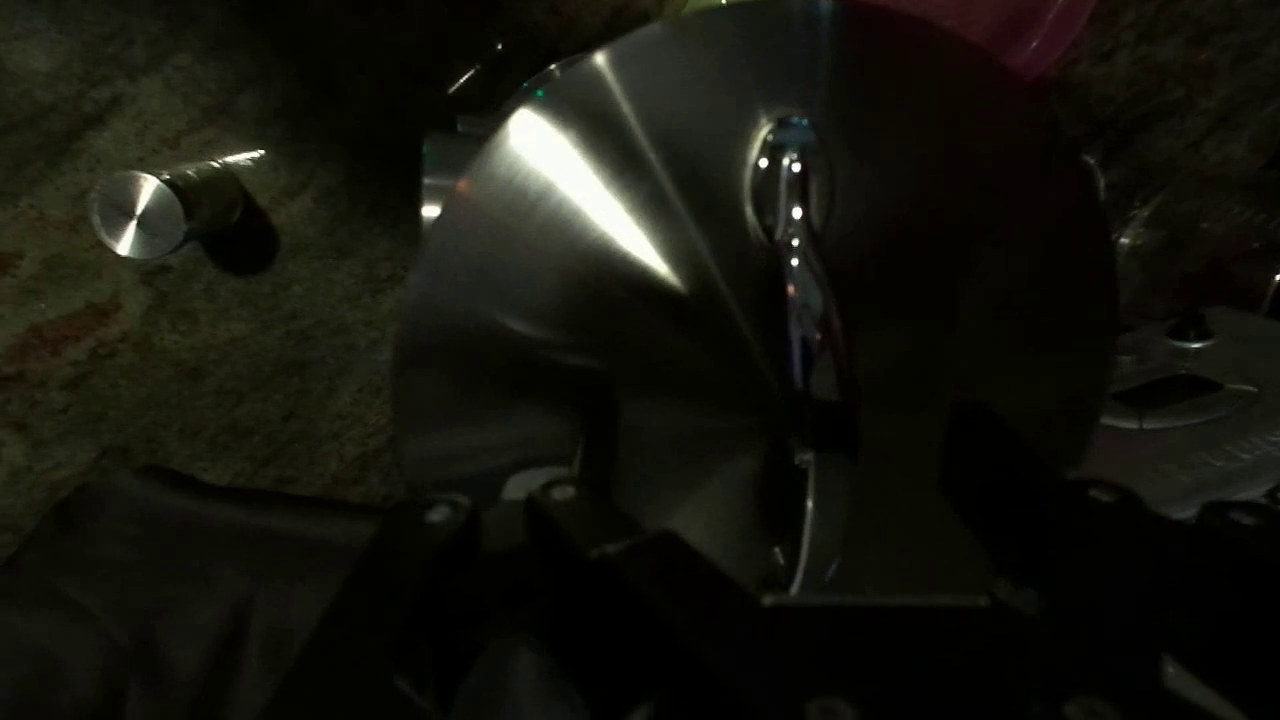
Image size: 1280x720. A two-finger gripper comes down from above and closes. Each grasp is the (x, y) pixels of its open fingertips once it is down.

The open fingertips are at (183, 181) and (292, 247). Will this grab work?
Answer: No

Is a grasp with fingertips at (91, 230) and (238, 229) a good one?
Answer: Yes

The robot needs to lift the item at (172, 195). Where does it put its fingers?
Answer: [[129, 148], [192, 266]]

